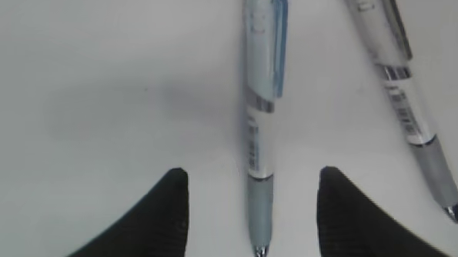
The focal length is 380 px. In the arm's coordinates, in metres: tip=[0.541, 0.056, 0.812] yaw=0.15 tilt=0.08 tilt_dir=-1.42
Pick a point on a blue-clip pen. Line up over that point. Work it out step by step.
Blue-clip pen: pixel (260, 97)
Going straight down, the gripper lands at: (252, 131)
Error right in the image ≈ 0.002 m
Error up in the image ≈ 0.016 m
Image right, in the arm's axes = (cos(yaw), sin(yaw)) = (cos(0.15), sin(0.15)) = (0.989, 0.149)
Image up, in the arm's axes = (-sin(yaw), cos(yaw)) = (-0.149, 0.989)
Move = error right × image right + error up × image up = 0.002 × (0.989, 0.149) + 0.016 × (-0.149, 0.989) = (0.000, 0.016) m
Goal = tip + move = (0.541, 0.056) + (0.000, 0.016) = (0.541, 0.072) m
Distance to move = √(0.000² + 0.016²) = 0.016 m
Lined up already (within 0.02 m)? 0.016 < 0.02, so yes
